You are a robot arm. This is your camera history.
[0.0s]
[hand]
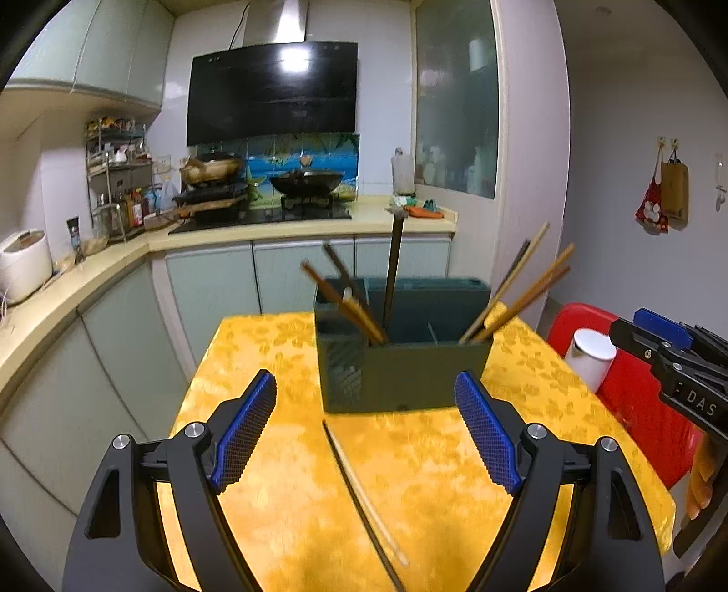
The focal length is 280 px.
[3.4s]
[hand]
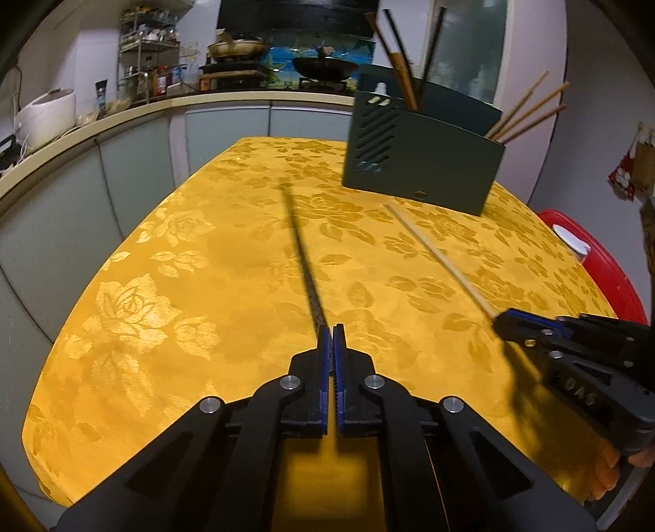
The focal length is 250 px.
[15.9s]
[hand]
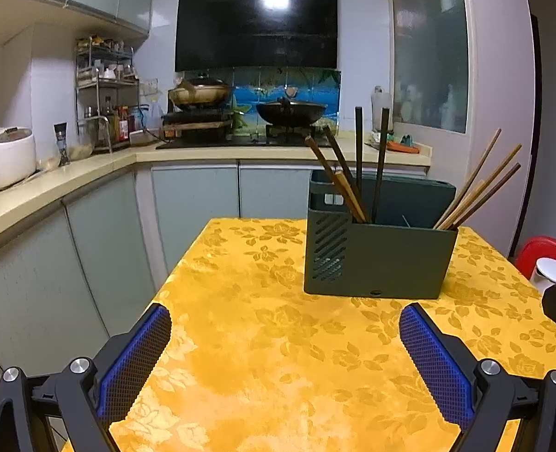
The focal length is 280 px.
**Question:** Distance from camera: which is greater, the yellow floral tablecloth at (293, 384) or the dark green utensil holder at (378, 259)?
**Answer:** the dark green utensil holder

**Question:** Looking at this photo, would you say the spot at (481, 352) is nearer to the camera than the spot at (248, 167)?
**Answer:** yes

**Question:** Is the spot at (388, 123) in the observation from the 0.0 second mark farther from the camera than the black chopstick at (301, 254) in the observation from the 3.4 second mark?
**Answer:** yes

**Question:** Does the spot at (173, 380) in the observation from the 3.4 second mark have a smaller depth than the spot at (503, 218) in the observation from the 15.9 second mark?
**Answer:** yes

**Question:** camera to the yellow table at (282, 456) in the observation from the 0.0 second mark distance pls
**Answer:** 284 mm

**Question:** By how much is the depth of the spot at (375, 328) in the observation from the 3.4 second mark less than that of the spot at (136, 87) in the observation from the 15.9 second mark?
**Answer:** 1236 mm

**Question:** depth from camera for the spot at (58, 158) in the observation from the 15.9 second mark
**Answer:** 880 mm

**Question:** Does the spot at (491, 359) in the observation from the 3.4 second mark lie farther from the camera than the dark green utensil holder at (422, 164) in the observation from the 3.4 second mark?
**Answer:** no

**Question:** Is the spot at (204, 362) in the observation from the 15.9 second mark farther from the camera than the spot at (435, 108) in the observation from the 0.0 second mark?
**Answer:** no

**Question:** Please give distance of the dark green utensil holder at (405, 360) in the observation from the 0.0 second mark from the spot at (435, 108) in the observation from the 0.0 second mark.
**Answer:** 1238 mm

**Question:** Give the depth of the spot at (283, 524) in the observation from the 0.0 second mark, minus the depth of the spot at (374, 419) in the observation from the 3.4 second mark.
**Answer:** 141 mm

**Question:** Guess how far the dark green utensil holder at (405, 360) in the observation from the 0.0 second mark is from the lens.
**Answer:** 308 mm

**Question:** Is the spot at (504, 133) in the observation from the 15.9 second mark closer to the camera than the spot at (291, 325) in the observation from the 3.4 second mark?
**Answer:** no

